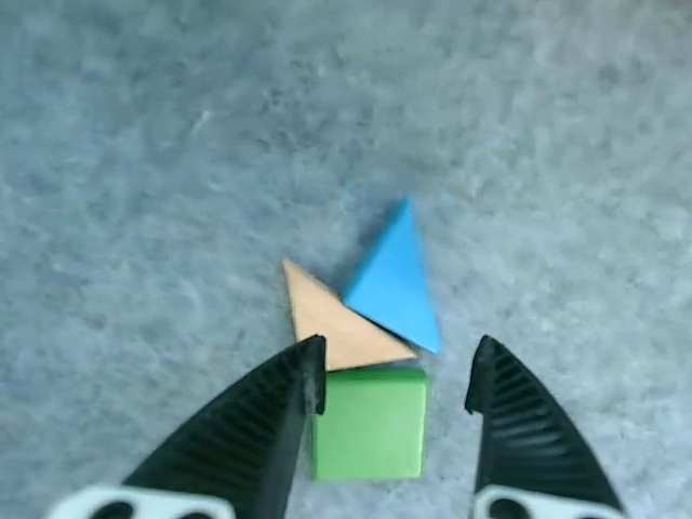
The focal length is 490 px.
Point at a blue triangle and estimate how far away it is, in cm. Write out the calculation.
Pixel: (395, 276)
Edge pixels: (342, 292), (426, 274)
Apparent size = sqrt((426 - 342)**2 + (292 - 274)**2) = 86 px
Physical size ~ 2.5 cm
Distance = focal length * physical size / apparent size = 490 * 2.5 / 86 = 14.2 cm
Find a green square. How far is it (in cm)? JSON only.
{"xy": [370, 425], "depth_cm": 15.0}
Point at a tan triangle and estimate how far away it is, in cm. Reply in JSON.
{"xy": [330, 322], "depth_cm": 14.2}
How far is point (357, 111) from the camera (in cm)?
13.7
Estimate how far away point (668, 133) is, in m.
0.145
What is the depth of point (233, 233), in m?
0.143
